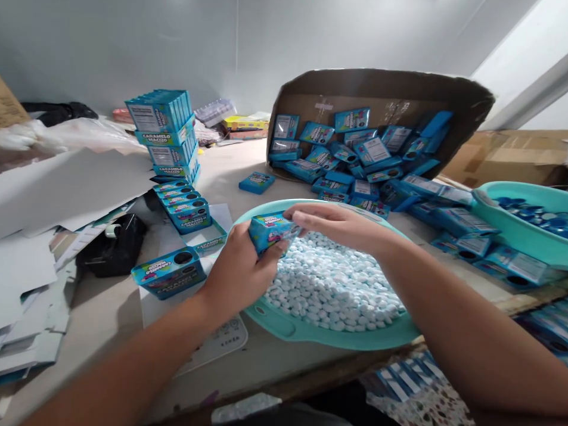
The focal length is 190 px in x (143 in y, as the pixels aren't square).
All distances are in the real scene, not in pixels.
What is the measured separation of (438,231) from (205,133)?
2.885 ft

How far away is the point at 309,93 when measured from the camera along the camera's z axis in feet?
2.074

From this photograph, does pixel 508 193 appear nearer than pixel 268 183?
No

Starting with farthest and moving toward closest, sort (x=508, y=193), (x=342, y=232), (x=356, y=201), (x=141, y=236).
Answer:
(x=508, y=193) → (x=356, y=201) → (x=141, y=236) → (x=342, y=232)

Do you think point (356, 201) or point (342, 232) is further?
point (356, 201)

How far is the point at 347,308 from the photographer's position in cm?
26.6

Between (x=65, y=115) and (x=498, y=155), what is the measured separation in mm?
1961

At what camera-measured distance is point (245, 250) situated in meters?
0.207

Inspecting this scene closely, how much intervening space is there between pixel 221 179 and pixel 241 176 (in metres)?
0.073

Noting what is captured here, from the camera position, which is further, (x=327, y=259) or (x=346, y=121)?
(x=346, y=121)

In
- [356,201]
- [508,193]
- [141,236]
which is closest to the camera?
[141,236]

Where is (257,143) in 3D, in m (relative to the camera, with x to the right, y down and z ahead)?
(-0.140, -0.459, 0.937)

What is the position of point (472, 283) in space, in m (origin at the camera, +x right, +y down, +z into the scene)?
(0.360, 0.183, 0.455)

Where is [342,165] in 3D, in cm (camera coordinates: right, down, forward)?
(19.5, -22.3, 72.4)

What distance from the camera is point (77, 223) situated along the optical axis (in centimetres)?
27.9

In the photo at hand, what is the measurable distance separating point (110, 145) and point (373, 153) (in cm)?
76.5

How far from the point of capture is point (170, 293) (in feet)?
0.852

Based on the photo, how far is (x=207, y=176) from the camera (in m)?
0.608

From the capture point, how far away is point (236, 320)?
27.1cm

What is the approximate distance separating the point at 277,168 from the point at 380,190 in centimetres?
33.1

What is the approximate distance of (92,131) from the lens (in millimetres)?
421

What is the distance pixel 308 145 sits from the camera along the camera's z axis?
0.729 metres

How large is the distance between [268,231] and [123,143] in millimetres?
558
